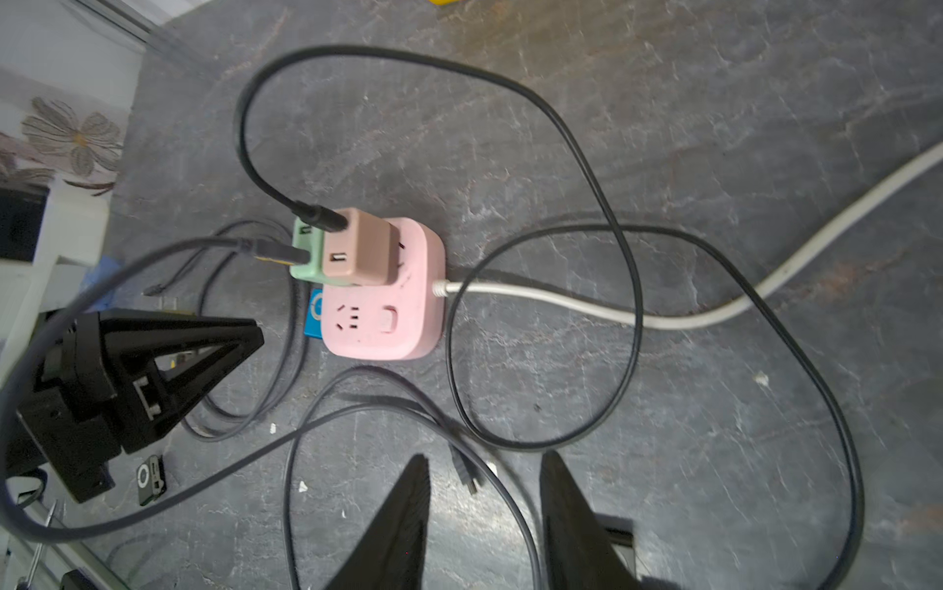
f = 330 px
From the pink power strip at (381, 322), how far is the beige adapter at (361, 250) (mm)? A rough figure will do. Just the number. 50
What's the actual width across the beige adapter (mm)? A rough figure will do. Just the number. 46
